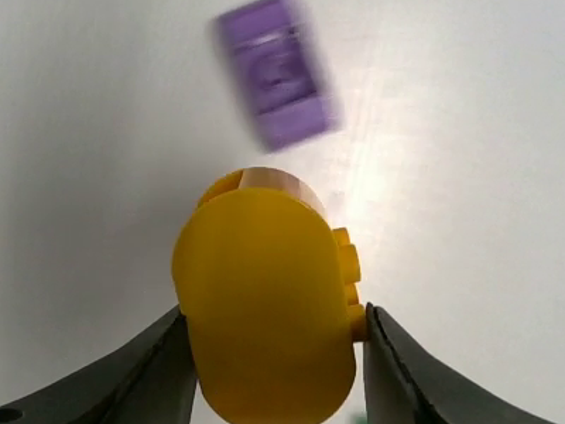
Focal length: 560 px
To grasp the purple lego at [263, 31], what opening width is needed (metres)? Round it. 0.03
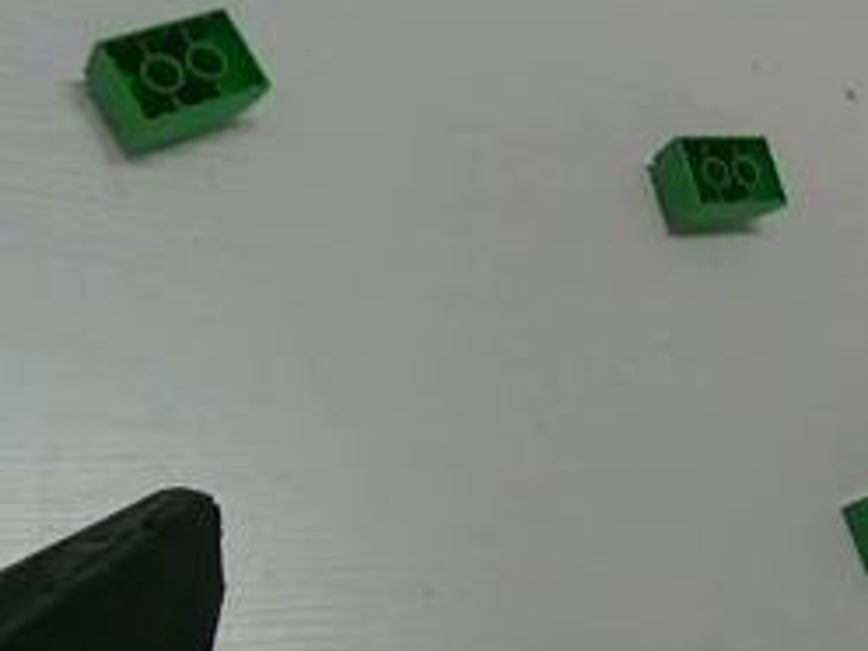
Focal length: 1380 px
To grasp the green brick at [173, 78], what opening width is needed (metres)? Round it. 0.04
